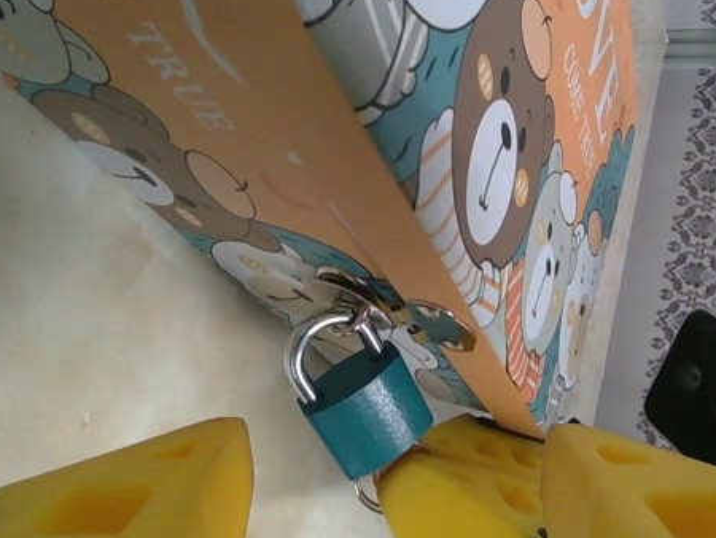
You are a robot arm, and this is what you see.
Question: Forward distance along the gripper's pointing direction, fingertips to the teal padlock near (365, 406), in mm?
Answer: 33

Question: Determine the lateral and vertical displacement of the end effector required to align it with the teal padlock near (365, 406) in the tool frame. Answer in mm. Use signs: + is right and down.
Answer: (-7, 21)

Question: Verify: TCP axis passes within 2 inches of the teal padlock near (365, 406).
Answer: yes

